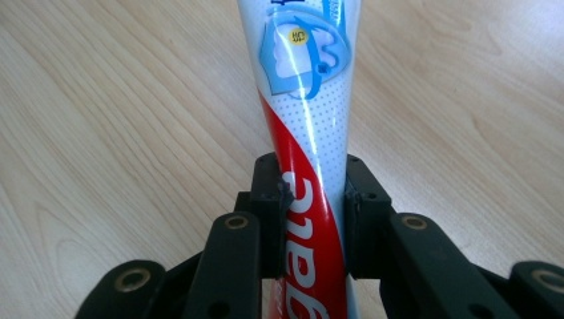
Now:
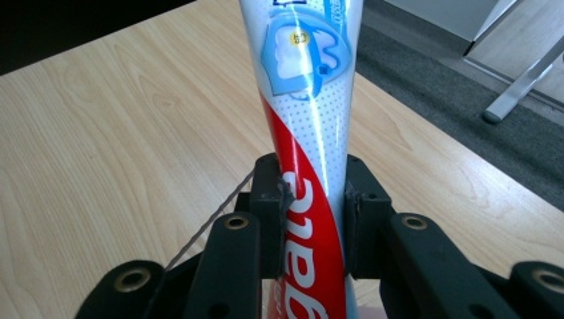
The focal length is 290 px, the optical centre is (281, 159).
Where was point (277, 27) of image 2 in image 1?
moved
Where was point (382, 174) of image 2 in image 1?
out of view
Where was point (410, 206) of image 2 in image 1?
out of view
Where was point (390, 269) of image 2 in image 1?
on the gripper
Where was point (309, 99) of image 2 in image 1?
moved
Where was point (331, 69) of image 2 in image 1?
moved
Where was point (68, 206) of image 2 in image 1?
out of view
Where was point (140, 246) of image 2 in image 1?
out of view
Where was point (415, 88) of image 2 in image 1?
out of view
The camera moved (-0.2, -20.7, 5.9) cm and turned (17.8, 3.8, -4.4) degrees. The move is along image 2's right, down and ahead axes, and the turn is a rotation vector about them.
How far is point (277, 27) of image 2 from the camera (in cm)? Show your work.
In image 1: it moved, so can't triangulate
Estimated depth ≈ 7.7 cm
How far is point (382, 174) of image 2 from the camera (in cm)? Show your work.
In image 1: out of view, so can't triangulate
Estimated depth ≈ 27.3 cm
